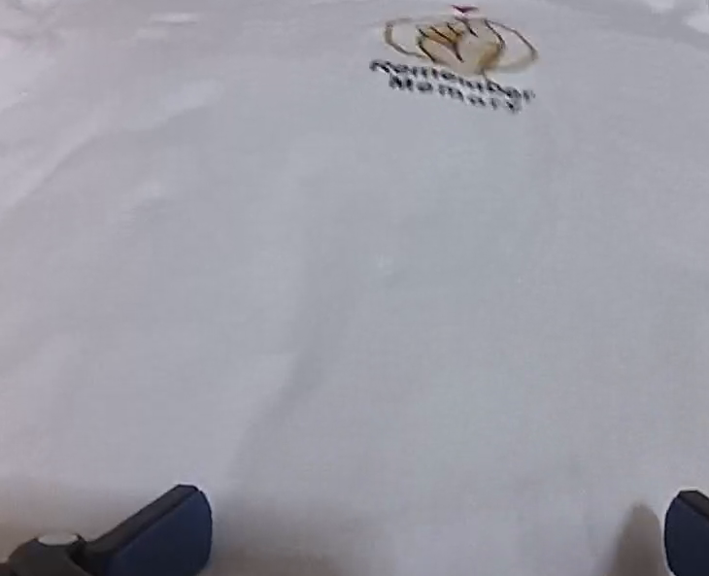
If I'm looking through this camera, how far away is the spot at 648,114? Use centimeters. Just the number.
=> 32.2
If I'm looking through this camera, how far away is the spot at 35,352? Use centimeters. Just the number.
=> 17.8
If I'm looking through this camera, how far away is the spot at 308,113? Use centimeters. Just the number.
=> 28.6
